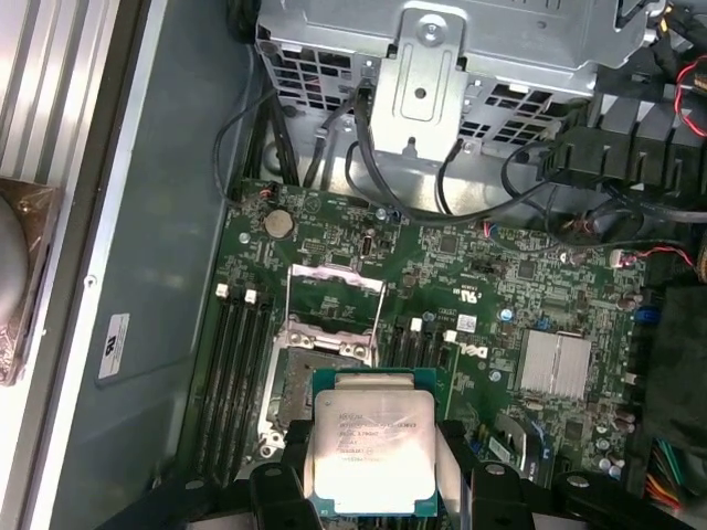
how far away is pixel (19, 35) from the camera in this shot
(A) 0.23 m
(B) 0.15 m
(C) 0.56 m
(D) 0.36 m
(D)

Is it the case that pixel (219, 317) is closer to the camera than pixel (415, 480)?
(A) No
(B) Yes
(A)

Which is farther from the spot the photo was taken from, pixel (35, 150) or pixel (695, 225)?
(A) pixel (695, 225)
(B) pixel (35, 150)
(B)

Quick one: depth of pixel (384, 445)?
(A) 0.22 m
(B) 0.11 m
(C) 0.15 m
(C)

Not the pixel distance, the real one: how far is pixel (203, 157) from pixel (35, 150)?
(A) 0.19 m
(B) 0.52 m
(C) 0.26 m
(D) 0.37 m
(A)

Estimate depth: pixel (203, 157).
(A) 0.07 m
(B) 0.03 m
(C) 0.27 m
(D) 0.13 m
(C)

